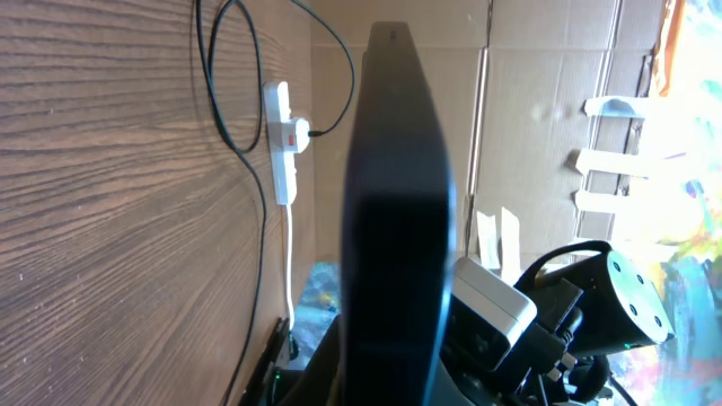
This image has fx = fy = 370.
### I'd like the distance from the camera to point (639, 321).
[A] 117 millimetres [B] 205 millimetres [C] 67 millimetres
[B]

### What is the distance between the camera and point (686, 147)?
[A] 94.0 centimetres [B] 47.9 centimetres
[A]

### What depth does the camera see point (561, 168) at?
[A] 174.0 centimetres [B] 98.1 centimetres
[B]

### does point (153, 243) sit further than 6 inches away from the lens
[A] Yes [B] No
[A]

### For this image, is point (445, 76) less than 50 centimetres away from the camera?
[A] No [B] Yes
[A]

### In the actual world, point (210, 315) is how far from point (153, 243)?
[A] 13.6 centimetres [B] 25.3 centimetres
[A]

